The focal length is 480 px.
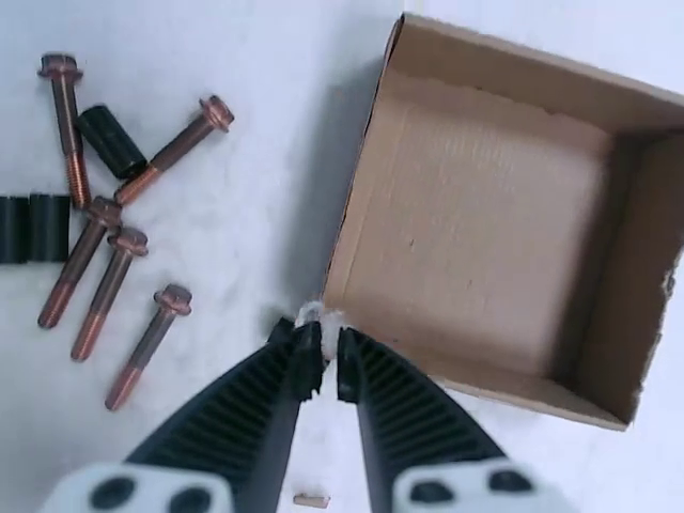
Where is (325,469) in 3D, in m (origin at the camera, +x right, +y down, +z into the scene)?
(-0.015, 0.119, 0.270)

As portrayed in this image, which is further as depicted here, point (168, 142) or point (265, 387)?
point (168, 142)

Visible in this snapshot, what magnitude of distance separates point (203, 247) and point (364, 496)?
0.17m

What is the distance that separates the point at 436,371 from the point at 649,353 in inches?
3.73

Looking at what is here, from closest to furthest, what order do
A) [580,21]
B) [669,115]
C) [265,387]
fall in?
[265,387] → [669,115] → [580,21]

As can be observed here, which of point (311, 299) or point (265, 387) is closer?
point (265, 387)

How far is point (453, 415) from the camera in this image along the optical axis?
0.09 metres

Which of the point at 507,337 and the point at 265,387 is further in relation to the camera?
the point at 507,337

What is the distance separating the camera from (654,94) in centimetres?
20.7

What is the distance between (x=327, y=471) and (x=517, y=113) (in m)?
0.22

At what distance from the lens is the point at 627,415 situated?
219 millimetres

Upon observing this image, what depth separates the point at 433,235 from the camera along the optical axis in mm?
258

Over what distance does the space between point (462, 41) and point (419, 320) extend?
139 mm

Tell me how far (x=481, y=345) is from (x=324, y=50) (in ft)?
0.58

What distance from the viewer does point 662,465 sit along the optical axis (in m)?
0.28

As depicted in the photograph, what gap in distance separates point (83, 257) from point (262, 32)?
14.6 cm

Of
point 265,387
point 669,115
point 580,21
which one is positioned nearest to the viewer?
point 265,387

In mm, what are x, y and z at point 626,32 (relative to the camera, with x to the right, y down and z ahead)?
(144, -118, 254)

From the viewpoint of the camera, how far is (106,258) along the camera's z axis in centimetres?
25.5

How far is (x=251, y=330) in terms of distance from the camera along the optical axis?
0.26 meters

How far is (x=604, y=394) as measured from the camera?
238 millimetres

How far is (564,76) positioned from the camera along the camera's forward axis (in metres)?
0.21

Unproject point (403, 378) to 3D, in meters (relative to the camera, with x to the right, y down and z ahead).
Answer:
(0.011, 0.028, 0.109)
